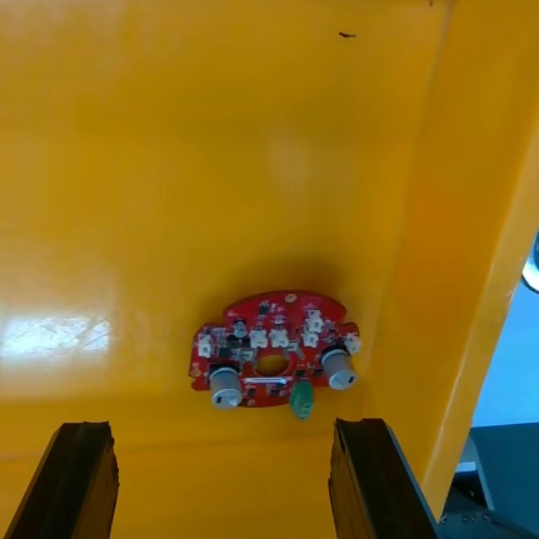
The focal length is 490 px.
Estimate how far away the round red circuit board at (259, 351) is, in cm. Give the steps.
Physical size ≈ 9.3 cm
Edges: (189, 369), (356, 327)
Size in the image = √((356 − 189)² + (369 − 327)²) = 172 px
Depth = focal length × physical size / size in the image = 490 × 9.3 / 172 = 26.5 cm
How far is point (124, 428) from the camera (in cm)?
28.4
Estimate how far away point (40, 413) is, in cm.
27.0
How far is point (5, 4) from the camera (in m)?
0.190
